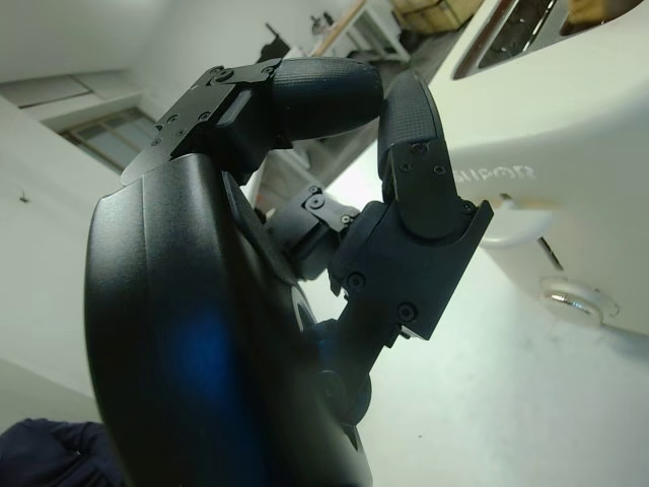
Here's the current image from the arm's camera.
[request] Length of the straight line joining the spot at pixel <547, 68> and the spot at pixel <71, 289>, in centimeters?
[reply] ~236.4 cm
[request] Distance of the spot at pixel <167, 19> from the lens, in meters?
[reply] ~3.600 m
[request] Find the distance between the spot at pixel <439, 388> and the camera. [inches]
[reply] ~9.8 in
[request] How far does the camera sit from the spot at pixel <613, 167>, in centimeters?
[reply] ~9.9 cm
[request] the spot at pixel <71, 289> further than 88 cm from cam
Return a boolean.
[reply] True
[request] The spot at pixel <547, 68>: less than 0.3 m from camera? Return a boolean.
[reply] True
